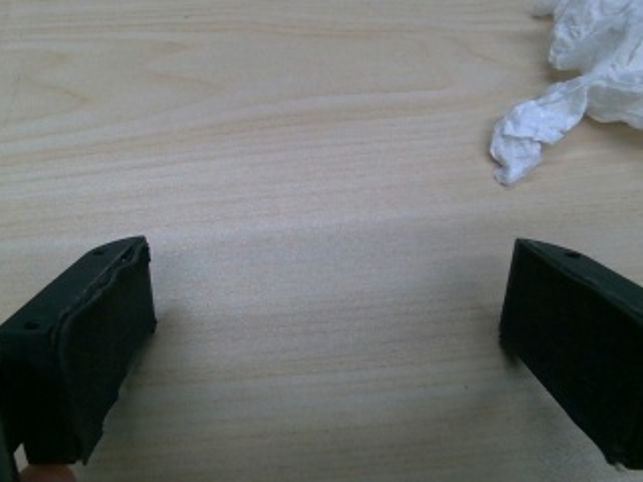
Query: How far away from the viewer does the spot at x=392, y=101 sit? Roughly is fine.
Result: The distance between the camera and the spot at x=392, y=101 comes out to 137 mm.
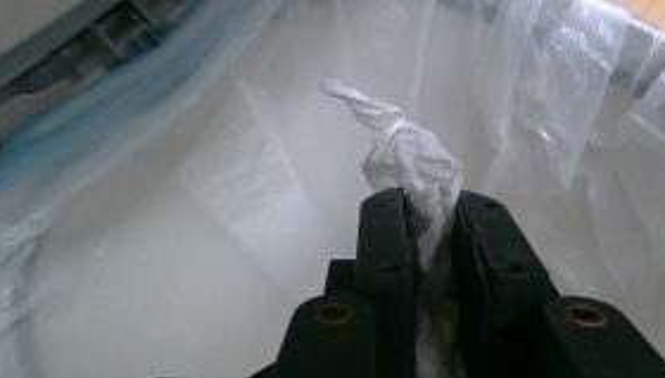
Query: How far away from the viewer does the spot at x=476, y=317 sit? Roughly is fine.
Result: The distance between the camera and the spot at x=476, y=317 comes out to 80 mm.
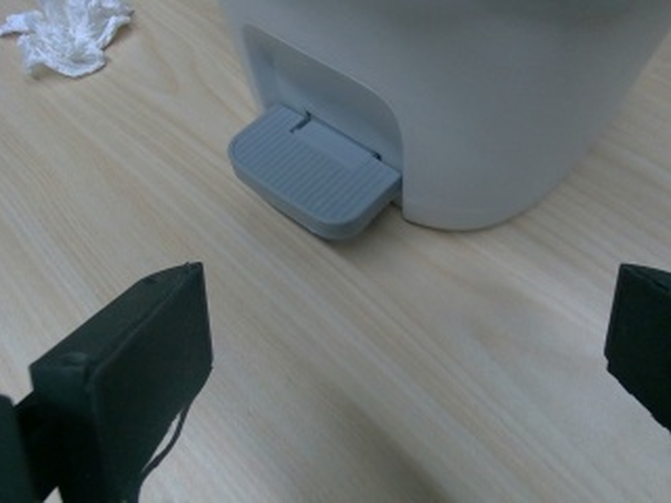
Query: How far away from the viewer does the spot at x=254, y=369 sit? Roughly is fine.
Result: The distance between the camera and the spot at x=254, y=369 comes out to 177 mm.
